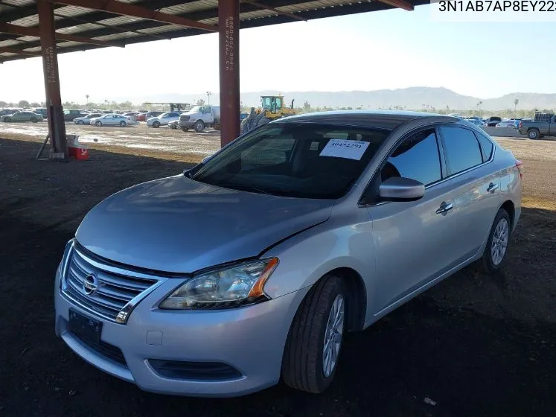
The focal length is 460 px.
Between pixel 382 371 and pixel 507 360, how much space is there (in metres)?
0.91

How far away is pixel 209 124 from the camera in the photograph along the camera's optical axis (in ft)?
120

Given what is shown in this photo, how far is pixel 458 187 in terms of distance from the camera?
12.4 feet

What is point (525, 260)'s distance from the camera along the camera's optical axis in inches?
201

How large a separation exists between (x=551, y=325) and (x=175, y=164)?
1134cm

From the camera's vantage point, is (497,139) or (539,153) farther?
(497,139)

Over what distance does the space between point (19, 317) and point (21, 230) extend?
9.91 feet

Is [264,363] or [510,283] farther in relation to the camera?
[510,283]

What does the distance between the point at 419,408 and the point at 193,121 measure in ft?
112

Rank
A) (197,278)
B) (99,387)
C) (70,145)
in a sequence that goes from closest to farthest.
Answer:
(197,278) → (99,387) → (70,145)

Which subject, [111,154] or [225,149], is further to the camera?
[111,154]

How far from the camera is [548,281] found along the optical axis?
4.49m

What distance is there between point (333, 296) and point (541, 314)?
2.29 metres

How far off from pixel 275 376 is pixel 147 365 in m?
0.67

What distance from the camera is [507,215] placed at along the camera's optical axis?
186 inches

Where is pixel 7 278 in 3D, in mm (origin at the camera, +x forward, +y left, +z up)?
(4528, 2638, -687)

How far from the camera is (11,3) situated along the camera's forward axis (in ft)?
55.5

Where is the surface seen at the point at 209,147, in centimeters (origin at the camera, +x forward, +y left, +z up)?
(2099, 310, 278)

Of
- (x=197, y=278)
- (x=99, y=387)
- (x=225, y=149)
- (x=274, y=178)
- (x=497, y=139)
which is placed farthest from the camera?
(x=497, y=139)

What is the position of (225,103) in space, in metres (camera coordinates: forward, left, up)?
(10.17, 1.14, 2.31)

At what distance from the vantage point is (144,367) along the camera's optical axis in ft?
7.61

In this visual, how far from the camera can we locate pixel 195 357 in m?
2.25

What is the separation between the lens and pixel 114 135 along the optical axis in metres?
30.3
